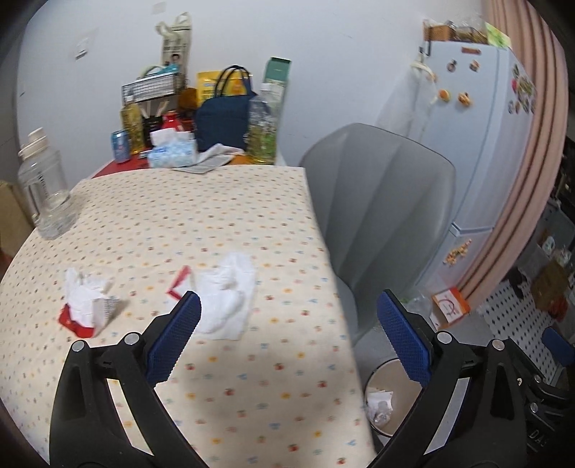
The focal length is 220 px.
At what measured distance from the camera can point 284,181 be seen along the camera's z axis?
525 mm

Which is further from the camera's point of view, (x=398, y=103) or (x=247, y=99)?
(x=398, y=103)

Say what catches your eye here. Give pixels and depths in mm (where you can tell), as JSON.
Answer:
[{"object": "clear jar", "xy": [47, 194]}, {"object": "navy bag", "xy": [223, 119], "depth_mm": 589}, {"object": "dotted tablecloth", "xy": [201, 223], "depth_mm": 359}, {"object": "red strip", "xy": [183, 275], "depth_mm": 249}, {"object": "crumpled white tissue", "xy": [226, 299], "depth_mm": 226}, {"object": "bin", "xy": [374, 378]}]

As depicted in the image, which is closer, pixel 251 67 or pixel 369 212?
pixel 369 212

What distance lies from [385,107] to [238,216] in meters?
0.999

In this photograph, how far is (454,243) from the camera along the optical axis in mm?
790

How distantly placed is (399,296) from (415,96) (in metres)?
1.010

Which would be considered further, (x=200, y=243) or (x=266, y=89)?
(x=266, y=89)

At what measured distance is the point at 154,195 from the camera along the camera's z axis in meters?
0.420

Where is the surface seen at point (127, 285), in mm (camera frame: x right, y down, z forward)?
(-214, 74, 234)

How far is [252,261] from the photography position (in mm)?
304

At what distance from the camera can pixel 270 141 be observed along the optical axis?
22.81 inches

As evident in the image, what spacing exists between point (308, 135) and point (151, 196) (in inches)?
31.44

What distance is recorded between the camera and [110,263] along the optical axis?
0.255 metres

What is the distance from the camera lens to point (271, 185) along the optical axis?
19.63 inches

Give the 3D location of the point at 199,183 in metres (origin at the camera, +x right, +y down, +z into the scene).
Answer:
(-0.202, -0.107, 0.476)

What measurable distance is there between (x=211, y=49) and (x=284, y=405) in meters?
1.113

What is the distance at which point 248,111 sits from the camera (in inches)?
22.99
